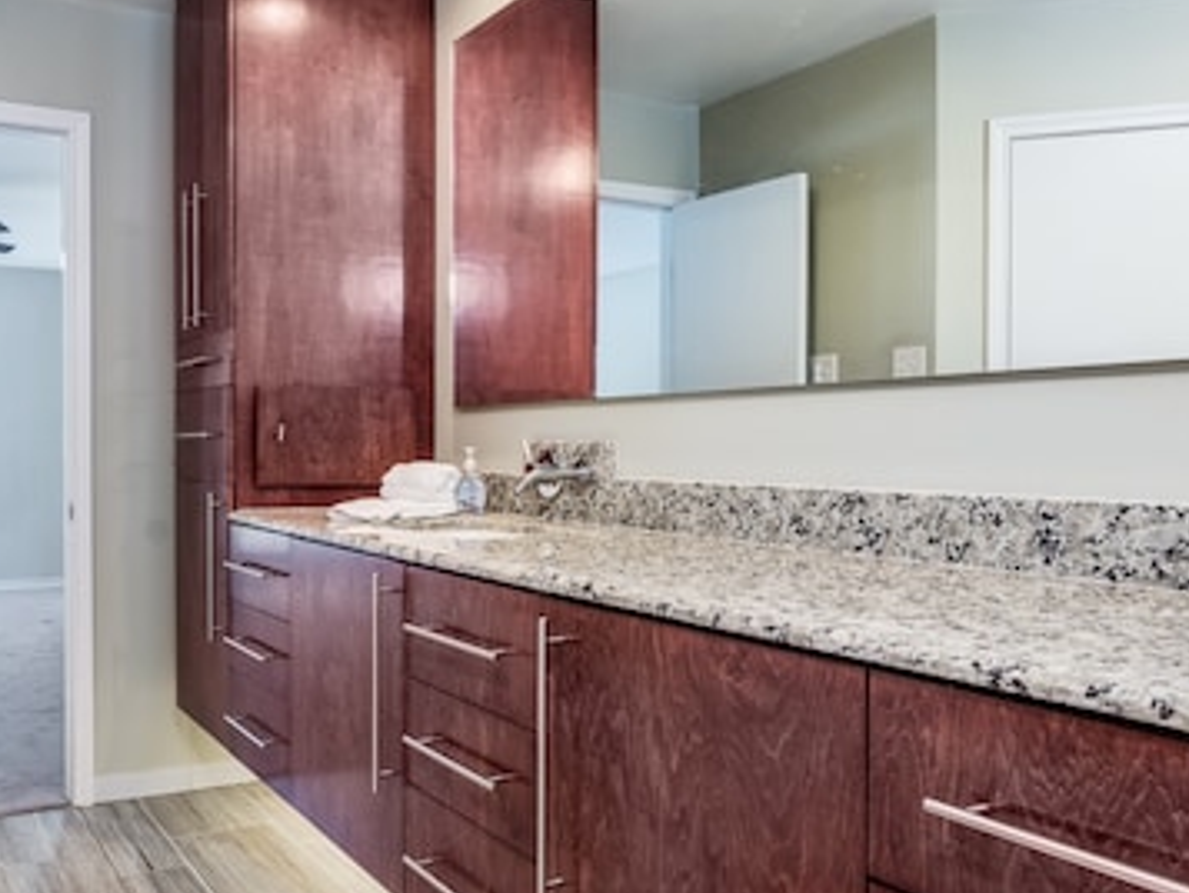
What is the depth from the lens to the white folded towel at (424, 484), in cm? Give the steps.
Edge pixels: (382, 477), (457, 485)
Physical size parallel to the image plane ≈ 18.6 cm
Size in the image = √((457 - 382)² + (485 - 477)²) = 75 px
Focal length ≈ 1090 px
Distance from the camera = focal length × physical size / size in the image = 1090 × 18.6 / 75 = 270.3 cm
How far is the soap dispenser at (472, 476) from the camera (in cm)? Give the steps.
Edge pixels: (471, 446), (470, 514)
Physical size parallel to the image plane ≈ 16.6 cm
Size in the image = √((471 - 470)² + (514 - 446)²) = 68 px
Distance from the camera = focal length × physical size / size in the image = 1090 × 16.6 / 68 = 266.1 cm
